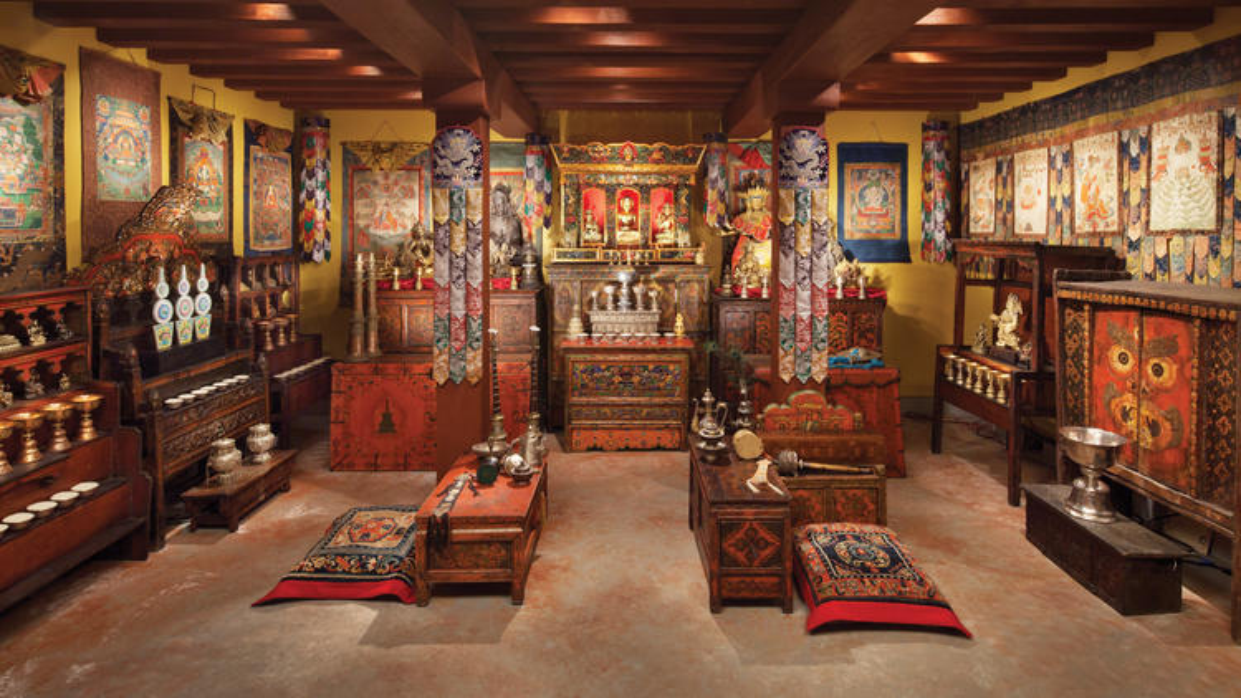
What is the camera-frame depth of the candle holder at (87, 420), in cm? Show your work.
Edge pixels: (84, 393), (91, 439)
Actual size across the view ≈ 32.1 cm
Apparent size = √((91 - 84)² + (439 - 393)²) = 47 px
Focal length ≈ 780 px
Distance = focal length × actual size / apparent size = 780 × 32.1 / 47 = 532.7 cm
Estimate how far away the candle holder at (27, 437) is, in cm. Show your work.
Edge pixels: (24, 411), (34, 463)
Actual size across the view ≈ 32.7 cm
Apparent size = √((34 - 24)² + (463 - 411)²) = 53 px
Distance = focal length × actual size / apparent size = 780 × 32.7 / 53 = 481.2 cm
